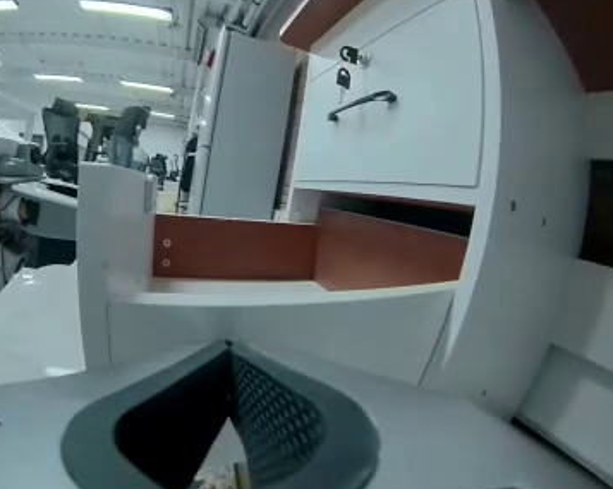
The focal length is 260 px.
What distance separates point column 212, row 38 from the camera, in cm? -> 285.0 cm
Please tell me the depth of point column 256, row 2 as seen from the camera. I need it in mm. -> 2029 mm
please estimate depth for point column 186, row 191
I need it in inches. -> 96.3 in
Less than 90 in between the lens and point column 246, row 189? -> Yes
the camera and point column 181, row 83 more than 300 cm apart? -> Yes
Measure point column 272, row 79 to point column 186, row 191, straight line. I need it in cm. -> 149.4 cm
